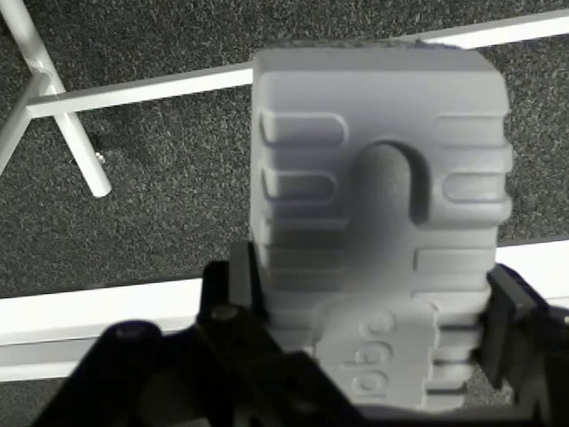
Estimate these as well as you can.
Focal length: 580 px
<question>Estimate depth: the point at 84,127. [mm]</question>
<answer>1209 mm</answer>
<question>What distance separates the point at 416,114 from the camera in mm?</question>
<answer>132 mm</answer>
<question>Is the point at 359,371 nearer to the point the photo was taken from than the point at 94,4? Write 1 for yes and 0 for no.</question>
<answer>1</answer>
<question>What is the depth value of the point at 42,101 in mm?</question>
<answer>906 mm</answer>
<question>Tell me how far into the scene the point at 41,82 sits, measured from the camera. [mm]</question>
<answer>984 mm</answer>
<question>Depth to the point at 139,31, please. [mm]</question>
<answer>1060 mm</answer>
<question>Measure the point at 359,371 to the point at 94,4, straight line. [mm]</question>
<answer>1034 mm</answer>
